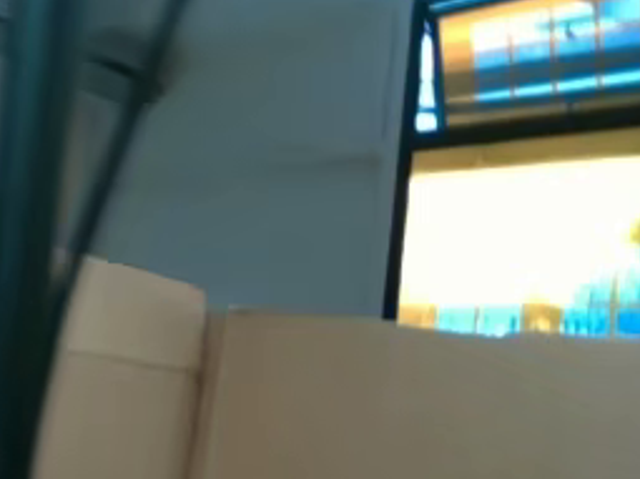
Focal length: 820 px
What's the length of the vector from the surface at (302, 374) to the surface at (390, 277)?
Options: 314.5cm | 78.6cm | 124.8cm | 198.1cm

198.1cm

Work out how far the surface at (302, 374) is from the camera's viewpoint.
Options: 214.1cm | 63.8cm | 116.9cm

116.9cm

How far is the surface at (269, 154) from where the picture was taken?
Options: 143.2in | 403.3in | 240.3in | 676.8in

143.2in

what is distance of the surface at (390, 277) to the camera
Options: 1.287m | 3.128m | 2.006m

3.128m

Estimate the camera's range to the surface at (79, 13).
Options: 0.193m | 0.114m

0.193m

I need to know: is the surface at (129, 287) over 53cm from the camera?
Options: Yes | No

Yes

